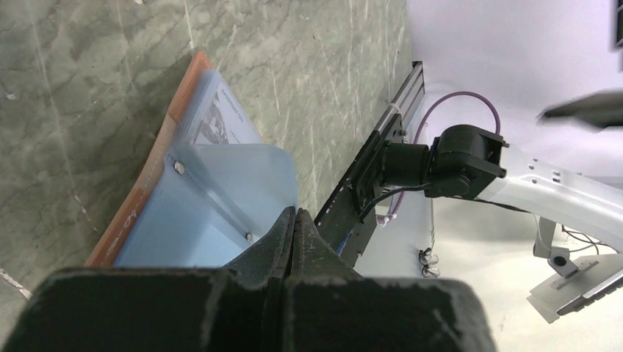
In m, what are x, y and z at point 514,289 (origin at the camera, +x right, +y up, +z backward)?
(0.767, -0.420, -1.181)

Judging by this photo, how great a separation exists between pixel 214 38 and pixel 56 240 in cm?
14.1

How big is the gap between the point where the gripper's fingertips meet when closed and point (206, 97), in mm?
86

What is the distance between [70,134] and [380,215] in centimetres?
42.5

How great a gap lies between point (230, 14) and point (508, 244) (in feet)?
3.770

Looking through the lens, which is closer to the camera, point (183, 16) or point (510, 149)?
point (183, 16)

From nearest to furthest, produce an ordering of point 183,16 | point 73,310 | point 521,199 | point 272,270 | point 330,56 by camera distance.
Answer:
point 73,310 < point 272,270 < point 183,16 < point 330,56 < point 521,199

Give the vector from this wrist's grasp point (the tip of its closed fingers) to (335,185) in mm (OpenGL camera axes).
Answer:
(34, 8, -213)

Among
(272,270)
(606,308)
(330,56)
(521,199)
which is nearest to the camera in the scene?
(272,270)

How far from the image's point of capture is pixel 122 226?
0.146 meters

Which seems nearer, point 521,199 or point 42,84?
point 42,84

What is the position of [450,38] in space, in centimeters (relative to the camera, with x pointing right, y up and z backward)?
(25.9, 25.8, -58.2)

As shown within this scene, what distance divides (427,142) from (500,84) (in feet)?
0.621

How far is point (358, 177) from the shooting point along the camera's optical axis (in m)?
0.400

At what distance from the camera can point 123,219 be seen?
0.480 feet

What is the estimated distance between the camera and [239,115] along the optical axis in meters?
0.205

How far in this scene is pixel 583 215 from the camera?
1.177ft

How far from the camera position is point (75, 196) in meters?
0.142

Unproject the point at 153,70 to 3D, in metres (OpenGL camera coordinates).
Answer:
(-0.084, 0.058, -0.168)

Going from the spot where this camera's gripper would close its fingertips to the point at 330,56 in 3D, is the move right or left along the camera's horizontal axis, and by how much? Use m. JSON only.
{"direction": "right", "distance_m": 0.026}

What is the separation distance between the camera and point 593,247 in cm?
69.2

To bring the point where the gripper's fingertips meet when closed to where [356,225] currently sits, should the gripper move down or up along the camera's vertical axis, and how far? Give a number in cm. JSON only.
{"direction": "down", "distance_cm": 4.5}

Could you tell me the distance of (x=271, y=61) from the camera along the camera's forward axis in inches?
9.81

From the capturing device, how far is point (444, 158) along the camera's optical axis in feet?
1.255

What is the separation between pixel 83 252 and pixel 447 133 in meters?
0.394

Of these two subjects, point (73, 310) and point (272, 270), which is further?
point (272, 270)
